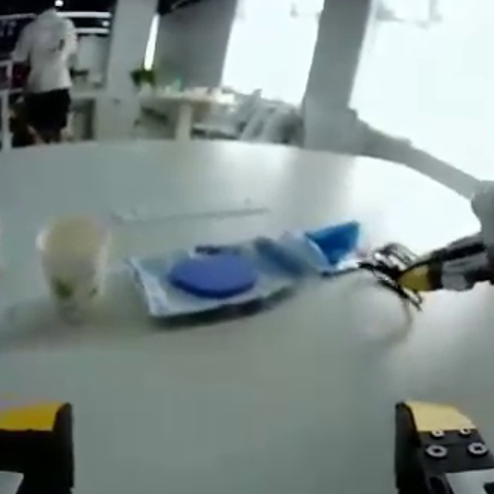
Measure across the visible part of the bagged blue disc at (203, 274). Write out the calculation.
Real span ≈ 10.7 cm
Opposite edges: (167, 274), (258, 274)
Span in pixels = 258 − 167 = 91 px
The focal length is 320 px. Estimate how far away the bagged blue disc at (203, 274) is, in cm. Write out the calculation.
Depth = focal length × real span ÷ span in pixels = 320 × 10.7 ÷ 91 = 37.6 cm
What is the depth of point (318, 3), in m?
2.41
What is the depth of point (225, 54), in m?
3.80
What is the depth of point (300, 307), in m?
0.36
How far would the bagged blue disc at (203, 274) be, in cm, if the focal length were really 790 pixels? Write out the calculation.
Depth = focal length × real span ÷ span in pixels = 790 × 10.7 ÷ 91 = 92.9 cm
